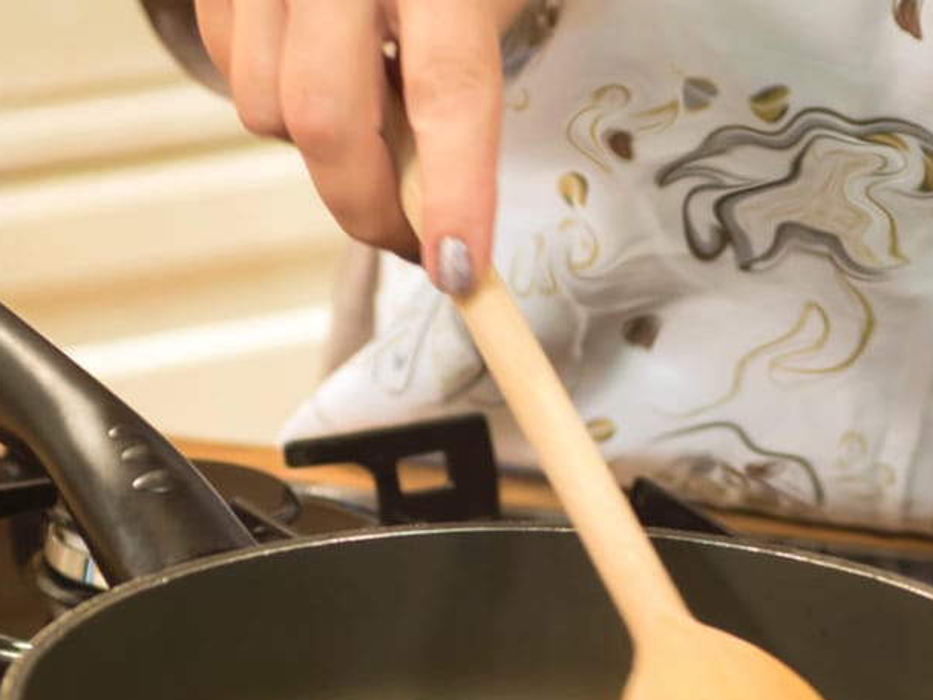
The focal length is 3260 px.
[request] Give the depth of pixel (602, 83) relative to the camera. Answer in metres.
[reply] about 1.153 meters
[request] What is the distance between the camera and the spoon handle seen at (552, 426)? Answer in metres.
[reply] about 0.827 meters
[request] Along the optical axis, what's the offset from pixel (385, 665) to pixel (884, 111)? Answer in metres.
[reply] about 0.248 meters
[request] What's the z-distance of the wooden spoon from the camera? Answer in metres.
[reply] about 0.771 meters
[request] Measure how far the wooden spoon seen at (685, 680) and pixel (602, 83) are from each other. Answer in metres.
[reply] about 0.430 meters
[request] How far back from the lens is pixel (480, 581)? Answer in metres.
[reply] about 0.868 meters
[request] How far are pixel (385, 665) and the spoon handle seen at (552, 426) from each other? Answer in metres.
[reply] about 0.092 meters
